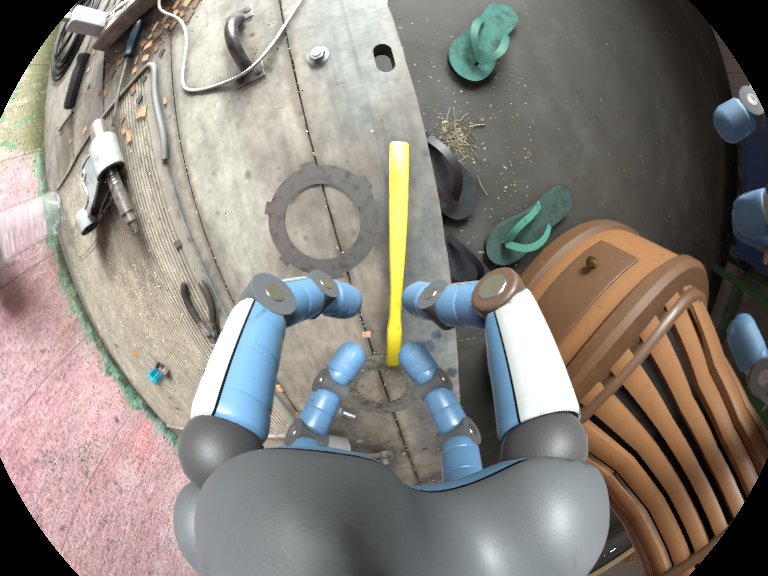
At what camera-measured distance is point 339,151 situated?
0.601 ft

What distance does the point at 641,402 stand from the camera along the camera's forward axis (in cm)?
22.5

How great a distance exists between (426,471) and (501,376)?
0.516 m

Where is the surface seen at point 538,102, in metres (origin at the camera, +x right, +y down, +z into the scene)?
(0.301, -0.362, 0.333)

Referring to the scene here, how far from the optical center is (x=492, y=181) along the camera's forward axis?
16.22 inches

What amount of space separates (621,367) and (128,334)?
0.794 meters

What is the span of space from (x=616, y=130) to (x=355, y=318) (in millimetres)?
713

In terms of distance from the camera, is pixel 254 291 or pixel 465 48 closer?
pixel 254 291

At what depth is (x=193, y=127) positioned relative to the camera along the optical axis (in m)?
0.159

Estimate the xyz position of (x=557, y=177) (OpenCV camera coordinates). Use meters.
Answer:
(0.357, -0.227, 0.400)

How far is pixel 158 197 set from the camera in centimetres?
18.2

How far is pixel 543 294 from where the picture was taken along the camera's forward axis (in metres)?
0.406

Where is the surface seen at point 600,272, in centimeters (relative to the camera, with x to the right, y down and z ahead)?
(36.0, -2.6, 31.2)

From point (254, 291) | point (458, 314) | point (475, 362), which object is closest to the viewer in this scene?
point (254, 291)

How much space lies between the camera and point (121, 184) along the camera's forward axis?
6.04 inches

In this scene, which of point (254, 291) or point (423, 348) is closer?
point (254, 291)

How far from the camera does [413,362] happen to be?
164 millimetres

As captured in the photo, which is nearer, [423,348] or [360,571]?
[360,571]

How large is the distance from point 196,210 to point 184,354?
21.4 cm

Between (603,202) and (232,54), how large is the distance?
2.331 ft

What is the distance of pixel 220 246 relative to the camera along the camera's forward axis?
0.215 meters

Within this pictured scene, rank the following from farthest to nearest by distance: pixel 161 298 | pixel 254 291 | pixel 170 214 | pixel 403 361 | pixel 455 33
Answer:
pixel 455 33
pixel 161 298
pixel 170 214
pixel 403 361
pixel 254 291

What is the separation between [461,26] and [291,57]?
38.3 cm
